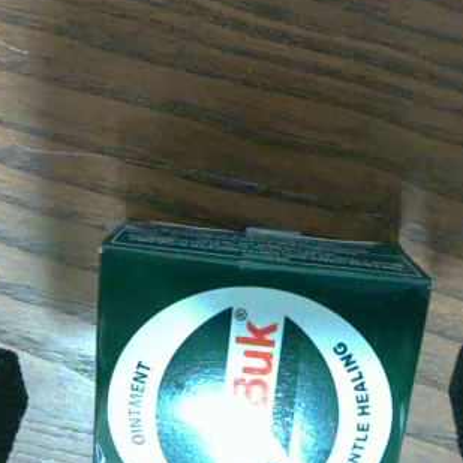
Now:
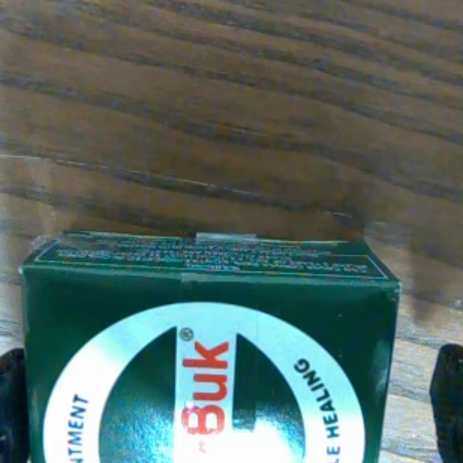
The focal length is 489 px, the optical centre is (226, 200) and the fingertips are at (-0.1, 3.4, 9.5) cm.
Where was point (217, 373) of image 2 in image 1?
[265, 350]
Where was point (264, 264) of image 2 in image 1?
[311, 257]
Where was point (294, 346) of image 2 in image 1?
[335, 331]
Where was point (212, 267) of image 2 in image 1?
[265, 257]
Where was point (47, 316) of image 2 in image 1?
[119, 292]
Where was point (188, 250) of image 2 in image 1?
[242, 242]
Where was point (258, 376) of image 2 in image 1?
[301, 356]
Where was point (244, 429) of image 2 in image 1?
[285, 402]
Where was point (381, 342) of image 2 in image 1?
[411, 334]
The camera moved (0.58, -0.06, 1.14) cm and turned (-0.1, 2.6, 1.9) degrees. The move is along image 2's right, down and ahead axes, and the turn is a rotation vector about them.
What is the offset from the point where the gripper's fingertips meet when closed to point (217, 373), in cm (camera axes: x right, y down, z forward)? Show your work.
Same point in image 1: (265, 350)
Lens distortion: small
With the camera's turn undone = (265, 350) rotated by (0.1, -2.6, -1.9) degrees = (248, 348)
Disparity in x = 248 - 217 = 31 px
Pixels from centre = 248 - 226 = 22 px
Depth = (focal length * move right - pixels from centre * move ahead) / disparity = (489 * 0.58 - 22 * 1.14) / 31 = (283.62 - 25.08) / 31 = 258.54 / 31 = 8.3 cm
Right of the camera = (x - centre x) * depth / focal length = (217 - 226) * 8.3 / 489 = -0.2 cm
Down from the camera = (y - centre y) * depth / focal length = (373 - 200) * 8.3 / 489 = 2.9 cm
Offset = (right, down, depth) - fingertips = (-0.2, 2.9, 8.3) - (-0.1, 3.4, 9.5) = (-0.1, -0.5, -1.2) cm
Would closing now pinch that exact spot? yes
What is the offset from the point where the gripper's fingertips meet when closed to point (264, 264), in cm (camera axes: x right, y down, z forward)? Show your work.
Same point in image 1: (311, 257)
Lens distortion: small
With the camera's turn undone = (311, 257) rotated by (0.1, -2.6, -1.9) degrees = (290, 253)
Disparity in x = 290 - 264 = 26 px
Pixels from centre = 290 - 226 = 64 px
Depth = (focal length * move right - pixels from centre * move ahead) / disparity = (489 * 0.58 - 64 * 1.14) / 26 = (283.62 - 72.96) / 26 = 210.66 / 26 = 8.1 cm
Right of the camera = (x - centre x) * depth / focal length = (264 - 226) * 8.1 / 489 = 0.6 cm
Down from the camera = (y - centre y) * depth / focal length = (264 - 200) * 8.1 / 489 = 1.1 cm
Offset = (right, down, depth) - fingertips = (0.6, 1.1, 8.1) - (-0.1, 3.4, 9.5) = (0.7, -2.3, -1.4) cm
Would closing now pinch that exact spot? no
